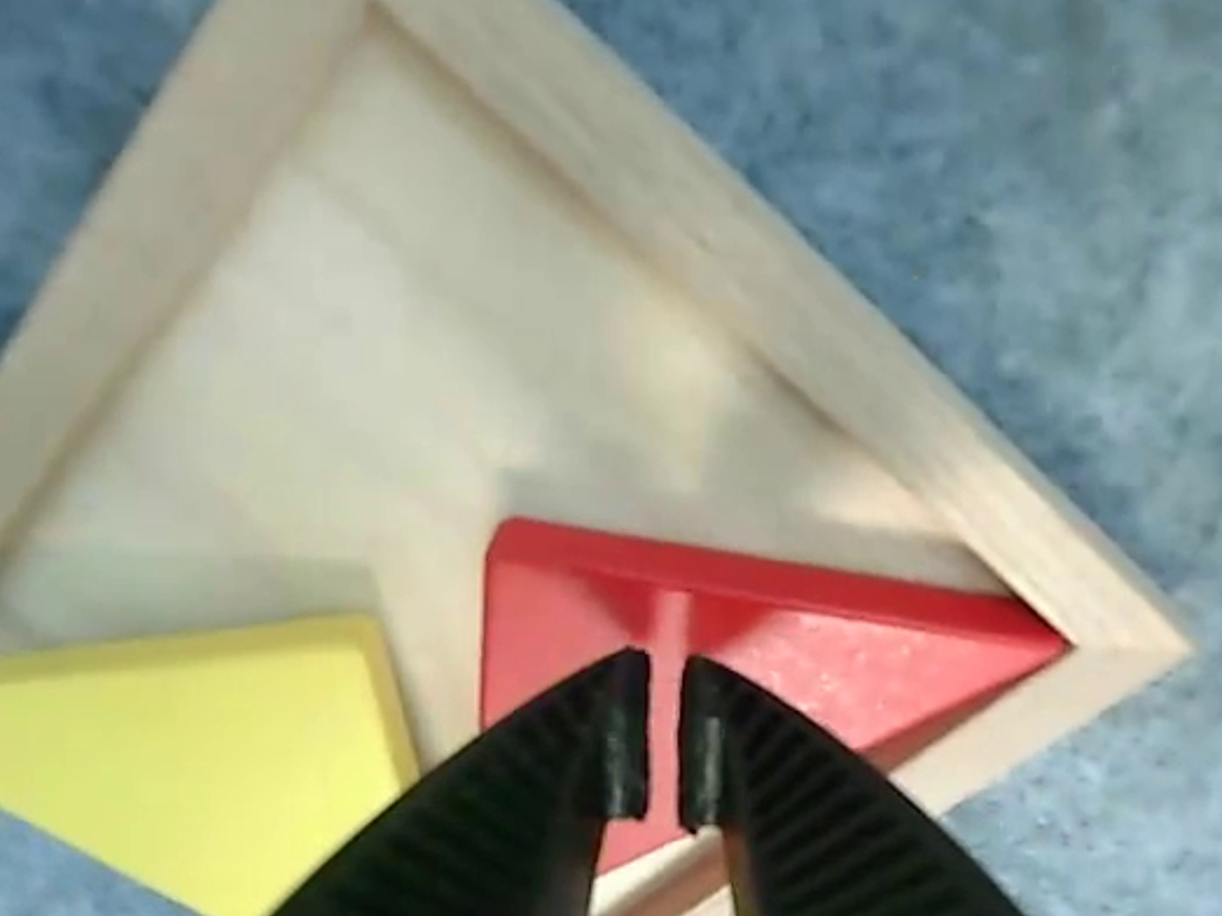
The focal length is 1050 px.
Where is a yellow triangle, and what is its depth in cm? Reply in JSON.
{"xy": [204, 760], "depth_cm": 14.2}
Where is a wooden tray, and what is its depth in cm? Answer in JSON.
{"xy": [407, 281], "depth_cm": 11.6}
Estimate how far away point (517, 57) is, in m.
0.097
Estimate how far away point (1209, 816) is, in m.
0.145
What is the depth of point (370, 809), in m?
0.145
